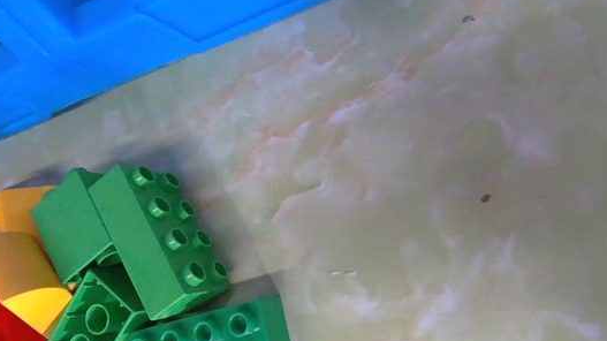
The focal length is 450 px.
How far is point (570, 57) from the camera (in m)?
0.16
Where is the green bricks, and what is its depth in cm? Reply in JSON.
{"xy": [158, 239], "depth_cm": 17.5}
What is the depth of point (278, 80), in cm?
20.0
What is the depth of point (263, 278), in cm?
19.4
